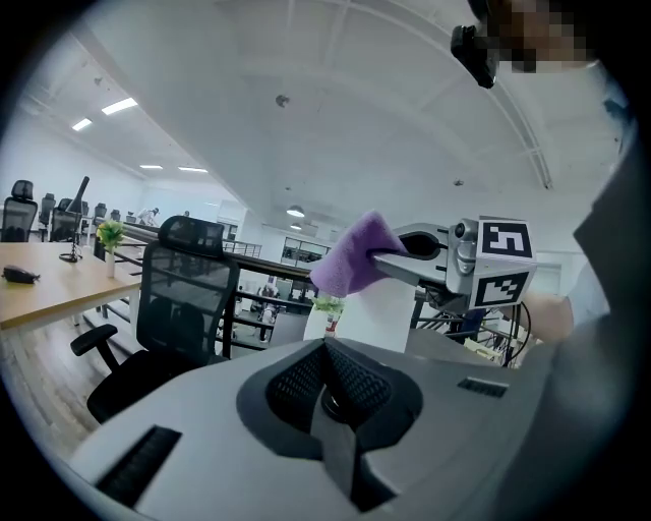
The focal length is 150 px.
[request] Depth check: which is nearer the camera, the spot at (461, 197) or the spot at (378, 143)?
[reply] the spot at (378, 143)
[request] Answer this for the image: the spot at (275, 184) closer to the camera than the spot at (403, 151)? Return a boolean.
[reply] false
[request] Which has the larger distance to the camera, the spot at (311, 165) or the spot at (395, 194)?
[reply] the spot at (395, 194)
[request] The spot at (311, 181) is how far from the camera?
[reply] 3.99 metres
